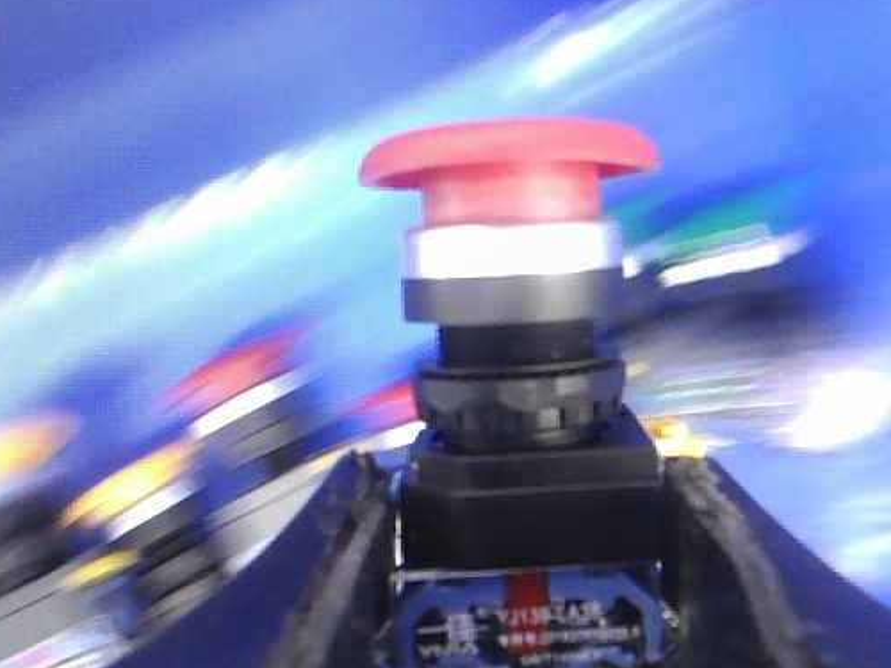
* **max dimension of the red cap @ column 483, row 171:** 4 cm
